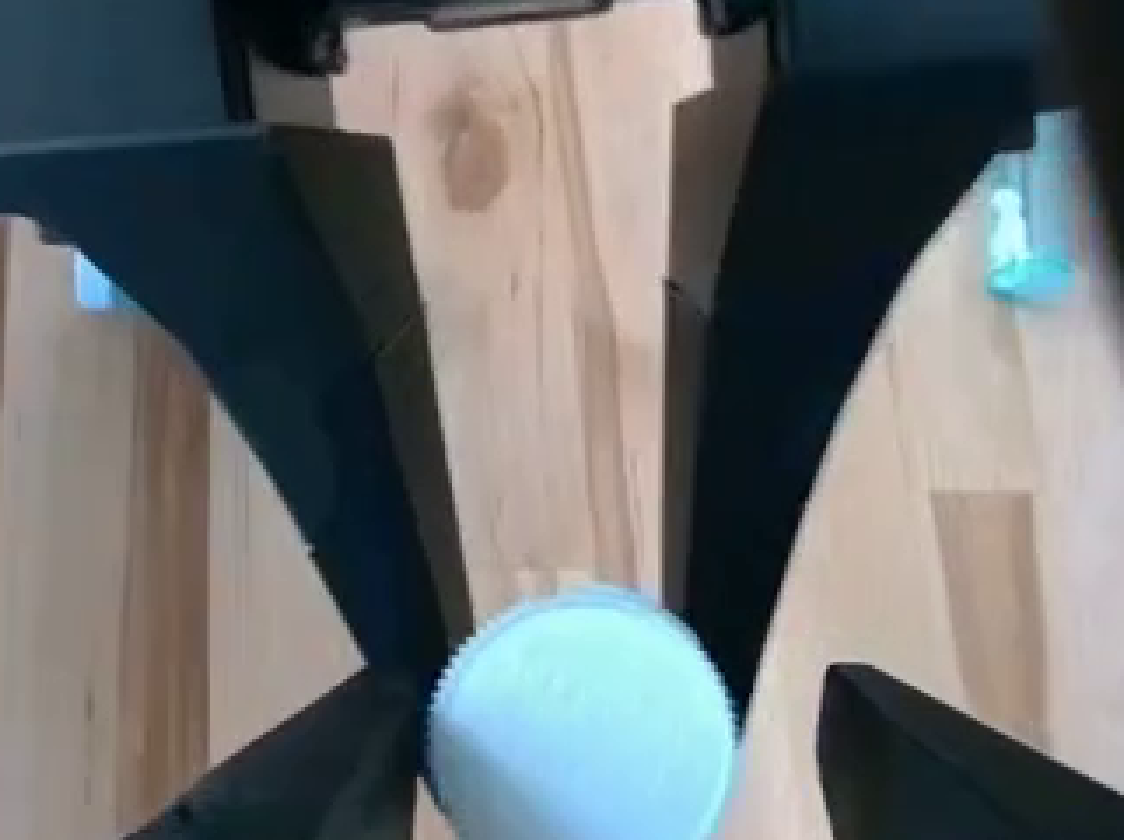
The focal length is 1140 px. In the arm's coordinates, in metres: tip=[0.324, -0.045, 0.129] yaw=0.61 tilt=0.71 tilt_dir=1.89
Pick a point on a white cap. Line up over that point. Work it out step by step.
White cap: pixel (579, 715)
Where the gripper would land: (641, 718)
Offset right in the image ≈ -0.010 m
Offset up in the image ≈ -0.002 m
Image right, in the arm's axes = (cos(yaw), sin(yaw)) = (cos(0.61), sin(0.61)) = (0.820, 0.573)
Image up, in the arm's axes = (-sin(yaw), cos(yaw)) = (-0.573, 0.820)
Move = offset right · image right + offset up · image up = -0.010 · (0.820, 0.573) + (-0.002) · (-0.573, 0.820) = (-0.007, -0.007) m
Target = tip + move = (0.324, -0.045) + (-0.007, -0.007) = (0.317, -0.052) m
Length of the move = √((-0.007)² + (-0.007)²) = 0.010 m
Lined up before moving (within 0.02 m)? 0.010 < 0.02, so yes
